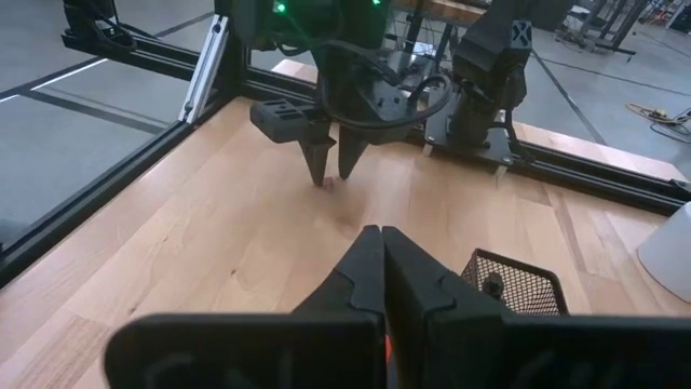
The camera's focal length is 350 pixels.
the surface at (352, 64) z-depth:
12.1in.
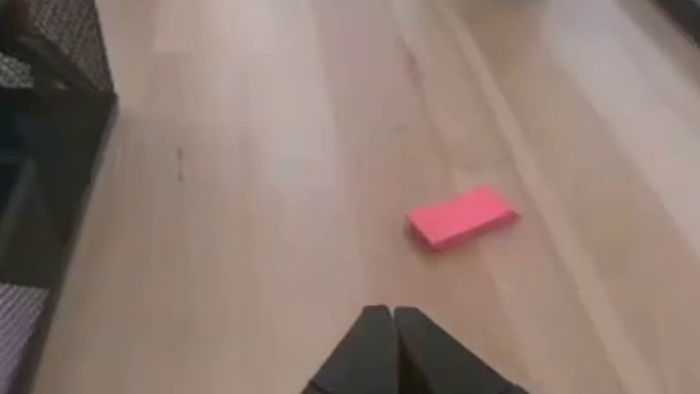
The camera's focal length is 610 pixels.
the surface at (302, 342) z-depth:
8.3in.
